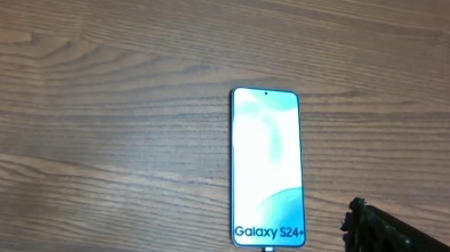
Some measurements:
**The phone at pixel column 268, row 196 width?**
7.4 cm

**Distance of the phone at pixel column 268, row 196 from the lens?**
36.6 cm

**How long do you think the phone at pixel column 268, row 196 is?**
15.5 cm

